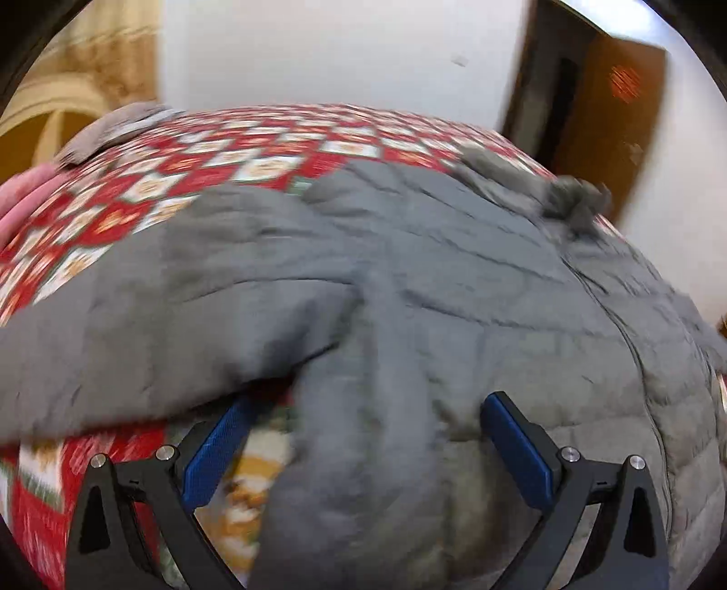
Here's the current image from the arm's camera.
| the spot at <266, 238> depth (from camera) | 13.9 cm. |
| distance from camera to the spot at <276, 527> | 6.4 cm. |
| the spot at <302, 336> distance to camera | 9.7 cm. |
